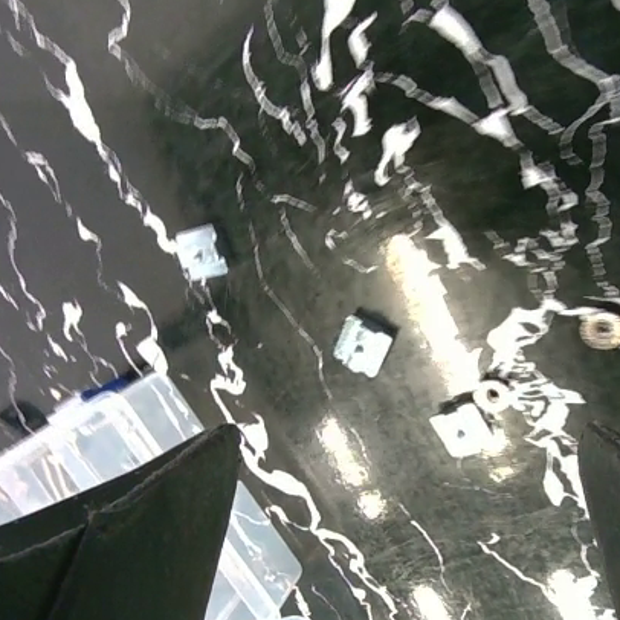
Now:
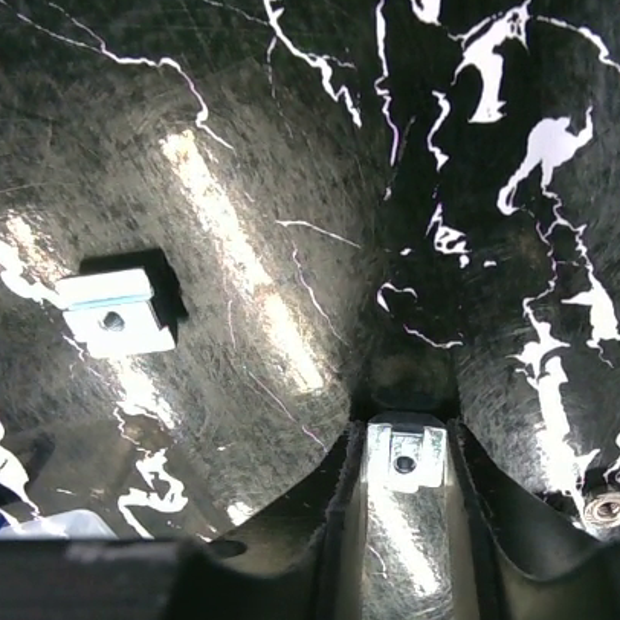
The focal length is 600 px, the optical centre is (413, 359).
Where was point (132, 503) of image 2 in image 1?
[217, 386]
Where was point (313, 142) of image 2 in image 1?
[283, 155]
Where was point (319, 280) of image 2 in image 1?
[297, 230]
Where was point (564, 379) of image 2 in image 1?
[444, 291]
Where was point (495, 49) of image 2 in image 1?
[360, 94]
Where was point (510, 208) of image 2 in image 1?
[384, 180]
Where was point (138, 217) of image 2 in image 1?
[211, 202]
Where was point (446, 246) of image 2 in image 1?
[356, 206]
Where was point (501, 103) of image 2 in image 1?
[367, 122]
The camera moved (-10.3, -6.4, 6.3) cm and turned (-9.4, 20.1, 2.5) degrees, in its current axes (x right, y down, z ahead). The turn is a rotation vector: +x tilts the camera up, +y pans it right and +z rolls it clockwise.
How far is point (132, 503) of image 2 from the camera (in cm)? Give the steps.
Match in image 1: (217, 386)
Lens distortion: small
With the camera's turn undone = (217, 386) rotated by (9.4, -20.1, -2.5) degrees = (-62, 297)
Parallax in y = 297 - 503 = -206 px
Pixels from centre = 297 - 359 = -62 px
Depth = (focal length × move down - pixels from centre × move ahead) / parallax = (600 × (-6.4) - (-62) × 6.3) / (-206) = (-3840 - (-390.6)) / (-206) = -3449.4 / (-206) = 16.7 cm
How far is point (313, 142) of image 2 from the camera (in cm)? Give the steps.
Match in image 1: (283, 155)
Lens distortion: small
With the camera's turn undone = (283, 155) rotated by (9.4, -20.1, -2.5) degrees = (-4, 3)
Parallax in x = -4 - 313 = -317 px
Pixels from centre = -4 - 413 = -417 px
Depth = (focal length × move right - pixels from centre × move ahead) / parallax = (600 × (-10.3) - (-417) × 6.3) / (-317) = (-6180 - (-2627.1)) / (-317) = -3552.9 / (-317) = 11.2 cm
